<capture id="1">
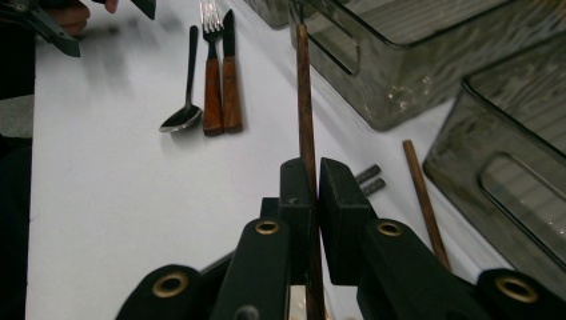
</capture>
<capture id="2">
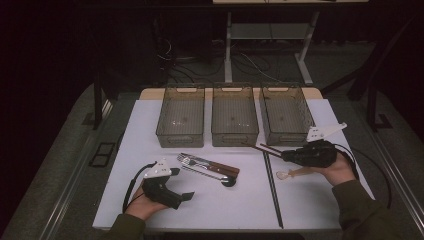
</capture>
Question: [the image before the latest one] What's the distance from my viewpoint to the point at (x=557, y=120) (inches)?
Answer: 8.3 in from the camera.

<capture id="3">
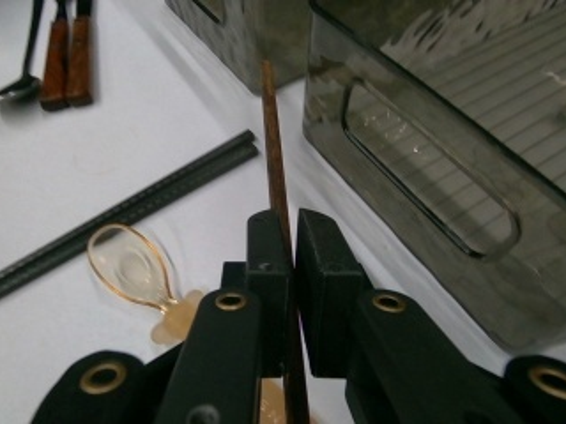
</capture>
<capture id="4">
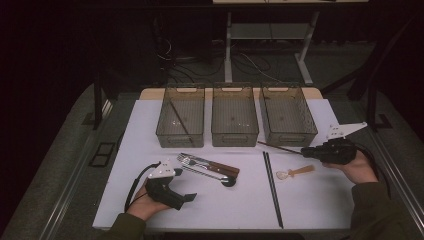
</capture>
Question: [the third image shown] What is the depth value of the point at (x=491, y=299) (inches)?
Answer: 6.0 in from the camera.

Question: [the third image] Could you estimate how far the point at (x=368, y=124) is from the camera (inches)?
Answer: I'd say 6.5 in.

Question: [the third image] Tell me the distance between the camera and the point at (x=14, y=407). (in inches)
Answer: Depth: 5.6 in.

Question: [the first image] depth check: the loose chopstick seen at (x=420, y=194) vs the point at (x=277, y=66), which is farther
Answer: The point at (x=277, y=66) is the more distant one.

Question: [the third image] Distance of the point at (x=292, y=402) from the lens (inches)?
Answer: 3.2 in from the camera.

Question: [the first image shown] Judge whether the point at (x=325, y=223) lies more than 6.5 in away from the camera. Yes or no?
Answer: no

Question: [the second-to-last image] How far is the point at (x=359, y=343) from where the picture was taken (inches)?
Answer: Roughly 2.7 in.

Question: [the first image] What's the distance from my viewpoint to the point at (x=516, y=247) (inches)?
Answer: Somewhere near 5.9 in.

